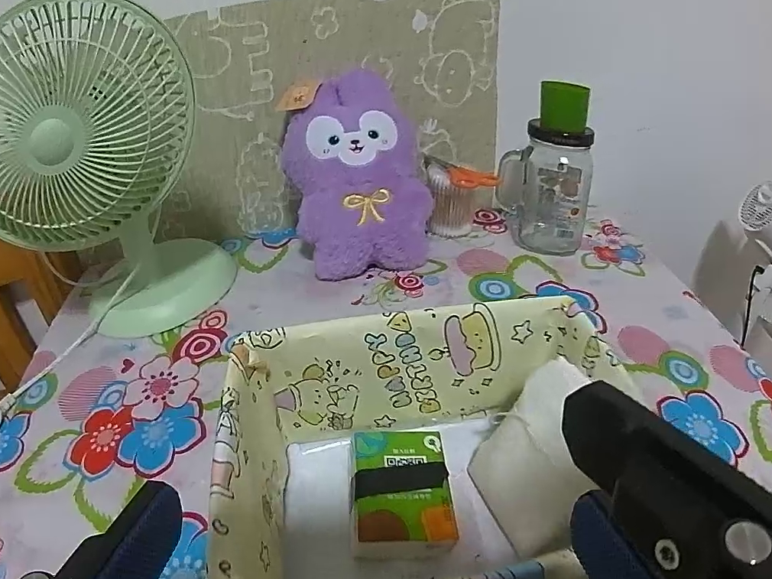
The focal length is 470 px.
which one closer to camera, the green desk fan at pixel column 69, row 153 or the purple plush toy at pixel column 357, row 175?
The green desk fan, by the look of it.

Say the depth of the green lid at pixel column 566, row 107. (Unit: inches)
The depth is 15.3 in.

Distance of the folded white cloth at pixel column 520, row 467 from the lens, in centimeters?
Roughly 22.8 cm from the viewpoint.

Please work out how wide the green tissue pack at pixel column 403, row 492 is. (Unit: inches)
Roughly 2.1 in.

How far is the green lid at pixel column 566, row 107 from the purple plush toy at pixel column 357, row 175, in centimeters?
approx 21.9 cm

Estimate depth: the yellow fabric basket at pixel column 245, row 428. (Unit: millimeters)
Close to 214 mm.

